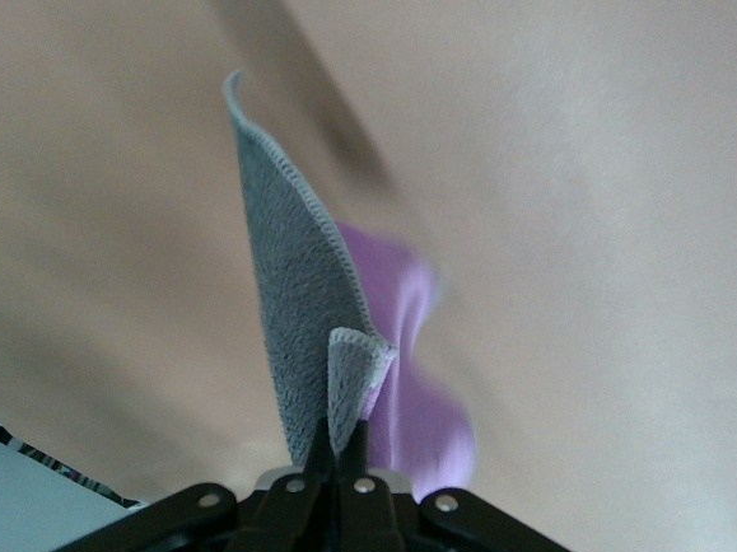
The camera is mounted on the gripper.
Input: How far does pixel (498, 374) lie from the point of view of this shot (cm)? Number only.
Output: 57.4
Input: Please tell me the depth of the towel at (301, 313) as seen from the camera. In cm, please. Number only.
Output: 16.7
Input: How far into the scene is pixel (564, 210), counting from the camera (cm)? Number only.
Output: 42.8
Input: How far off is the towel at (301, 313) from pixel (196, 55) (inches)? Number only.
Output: 11.2
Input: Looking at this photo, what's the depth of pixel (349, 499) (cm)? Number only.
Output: 11.0
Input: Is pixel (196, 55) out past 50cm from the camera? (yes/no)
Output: no
